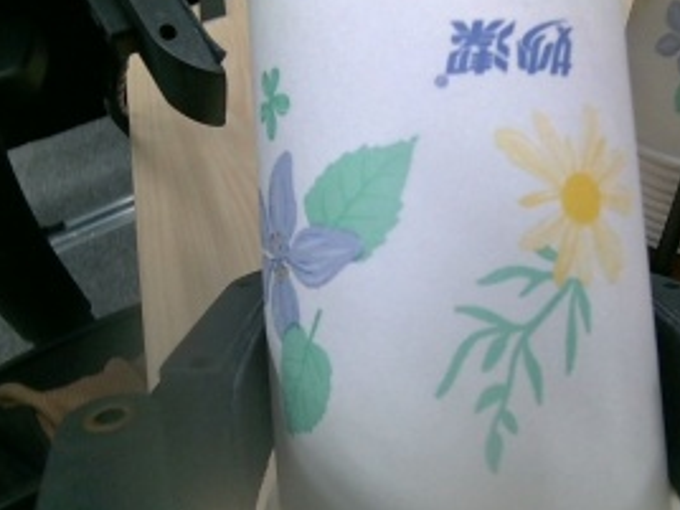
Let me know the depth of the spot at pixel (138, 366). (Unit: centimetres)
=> About 37.7 centimetres
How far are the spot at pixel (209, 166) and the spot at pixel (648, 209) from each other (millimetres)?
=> About 231 millimetres
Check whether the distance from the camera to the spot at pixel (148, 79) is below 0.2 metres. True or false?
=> False
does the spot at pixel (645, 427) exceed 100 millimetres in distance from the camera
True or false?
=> False
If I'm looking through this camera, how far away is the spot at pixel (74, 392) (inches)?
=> About 14.1 inches
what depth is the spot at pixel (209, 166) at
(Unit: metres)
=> About 0.323 metres
